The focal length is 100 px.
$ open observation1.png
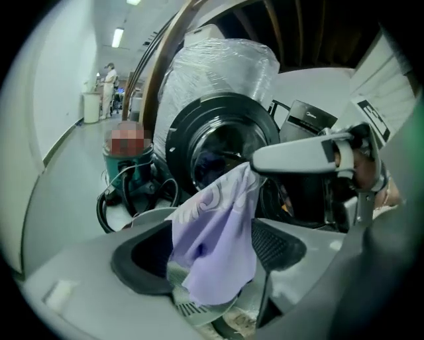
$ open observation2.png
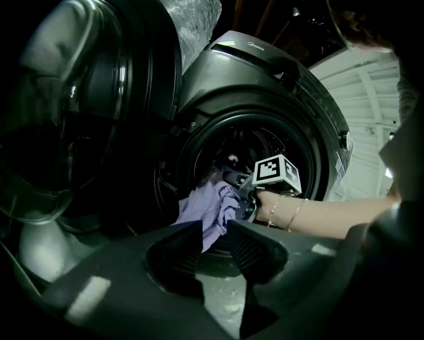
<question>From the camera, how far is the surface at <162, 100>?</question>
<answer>12.8 cm</answer>
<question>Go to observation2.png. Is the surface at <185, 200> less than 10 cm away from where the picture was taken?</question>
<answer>no</answer>
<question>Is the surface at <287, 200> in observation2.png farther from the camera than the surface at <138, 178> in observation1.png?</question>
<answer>no</answer>
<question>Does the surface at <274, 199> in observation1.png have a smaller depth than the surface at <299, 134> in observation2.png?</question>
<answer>no</answer>
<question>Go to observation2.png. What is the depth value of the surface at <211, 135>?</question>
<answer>21.3 cm</answer>
